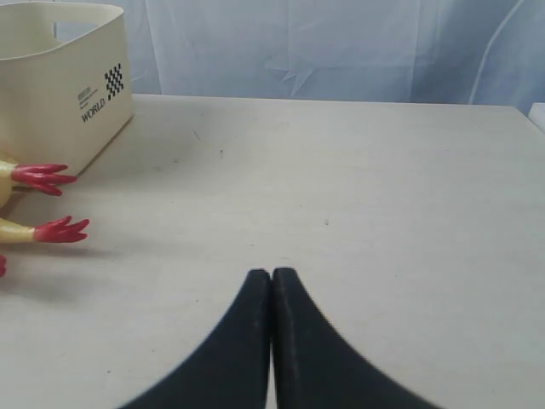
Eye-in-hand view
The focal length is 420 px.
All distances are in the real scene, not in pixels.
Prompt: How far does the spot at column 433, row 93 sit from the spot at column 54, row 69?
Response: ~58.8 centimeters

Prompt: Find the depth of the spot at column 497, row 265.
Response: ~36.7 centimeters

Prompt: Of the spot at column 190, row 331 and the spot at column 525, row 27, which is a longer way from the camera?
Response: The spot at column 525, row 27

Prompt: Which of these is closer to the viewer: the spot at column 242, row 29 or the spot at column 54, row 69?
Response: The spot at column 54, row 69

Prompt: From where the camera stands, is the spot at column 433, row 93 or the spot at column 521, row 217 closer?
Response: The spot at column 521, row 217

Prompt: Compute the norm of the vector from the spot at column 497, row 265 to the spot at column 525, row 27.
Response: ~46.1 centimeters

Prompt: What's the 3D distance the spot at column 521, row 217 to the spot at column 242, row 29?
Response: ~52.3 centimeters

